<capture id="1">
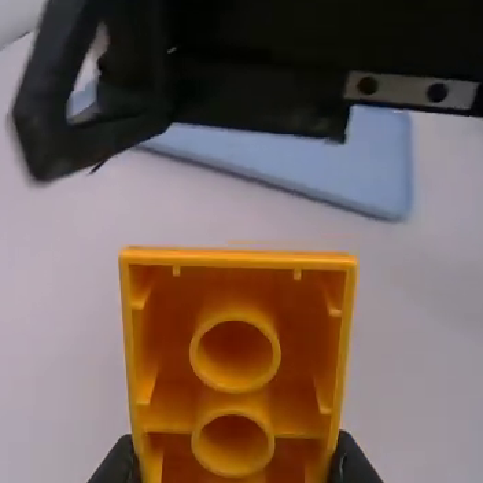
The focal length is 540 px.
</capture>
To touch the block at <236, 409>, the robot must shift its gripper 0.2 cm to the right, 1.9 cm up and 0.7 cm back.
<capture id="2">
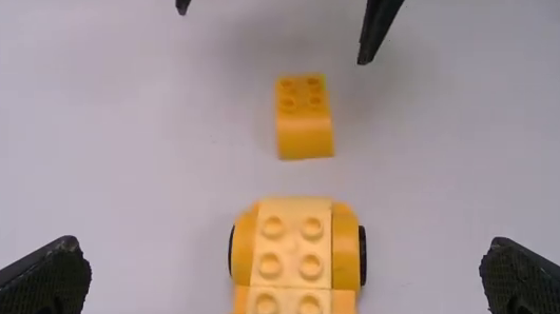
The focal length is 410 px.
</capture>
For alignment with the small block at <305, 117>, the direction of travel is right.
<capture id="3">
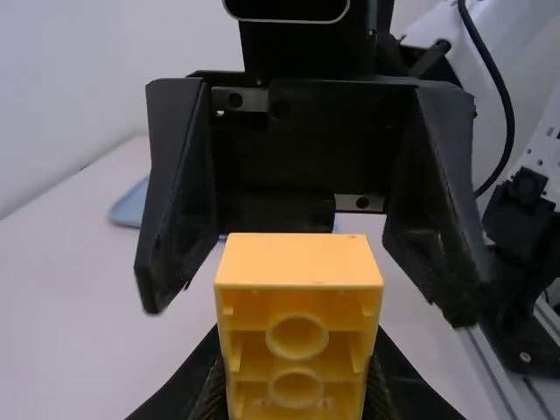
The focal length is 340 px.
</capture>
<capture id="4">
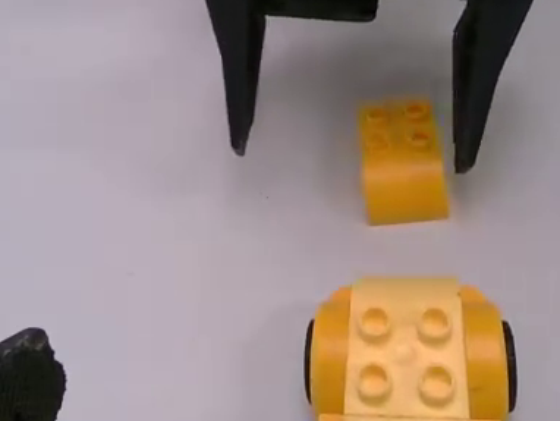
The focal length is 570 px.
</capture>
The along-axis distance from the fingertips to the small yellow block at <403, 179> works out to 12.3 cm.
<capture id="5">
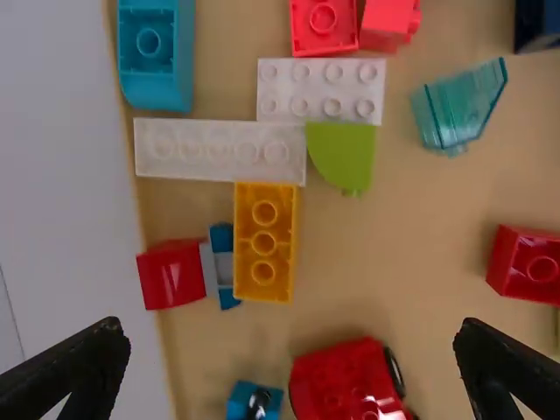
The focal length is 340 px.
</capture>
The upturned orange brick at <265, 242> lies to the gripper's left.
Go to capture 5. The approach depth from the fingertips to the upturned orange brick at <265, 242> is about 8.9 cm.
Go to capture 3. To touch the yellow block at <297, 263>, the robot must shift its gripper 0.2 cm to the right, 3.4 cm up and 1.3 cm back.
